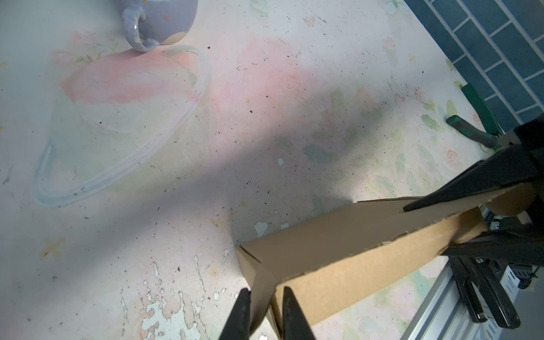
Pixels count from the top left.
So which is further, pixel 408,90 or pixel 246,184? pixel 408,90
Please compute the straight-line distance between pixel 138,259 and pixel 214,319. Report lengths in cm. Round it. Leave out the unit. 11
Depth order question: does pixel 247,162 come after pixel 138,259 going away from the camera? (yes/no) yes
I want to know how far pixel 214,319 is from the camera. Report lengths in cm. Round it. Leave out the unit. 23
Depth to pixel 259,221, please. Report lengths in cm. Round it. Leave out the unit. 27
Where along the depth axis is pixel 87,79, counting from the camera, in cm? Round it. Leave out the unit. 26
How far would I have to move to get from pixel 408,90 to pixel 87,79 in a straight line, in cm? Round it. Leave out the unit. 57
